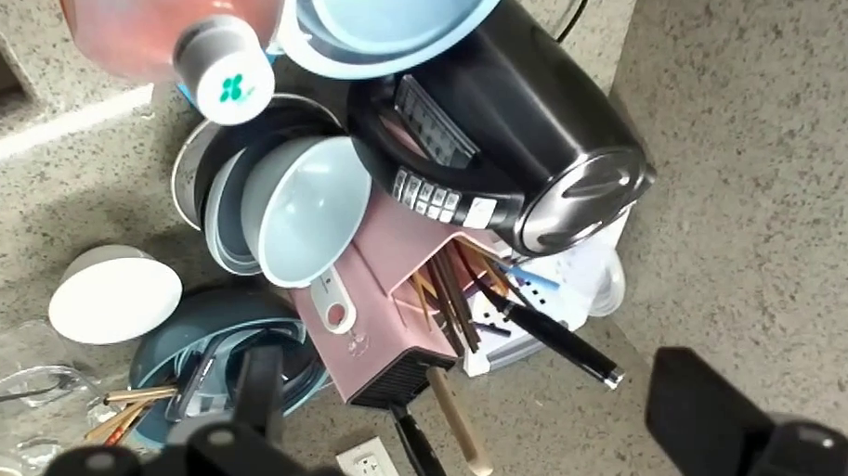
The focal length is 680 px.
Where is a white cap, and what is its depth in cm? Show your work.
Position in the image: (221, 60)
Endpoints: (187, 89), (263, 51)
Span in pixels = √((263 - 187)² + (89 - 51)²) = 85 px
Actual span ≈ 3.0 cm
Distance from the camera = focal length × actual span / span in pixels = 680 × 3.0 / 85 = 24.0 cm
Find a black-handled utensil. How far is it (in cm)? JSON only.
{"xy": [424, 459], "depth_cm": 69.9}
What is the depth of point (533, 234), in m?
0.55
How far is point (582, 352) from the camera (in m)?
0.65
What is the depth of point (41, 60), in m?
0.52
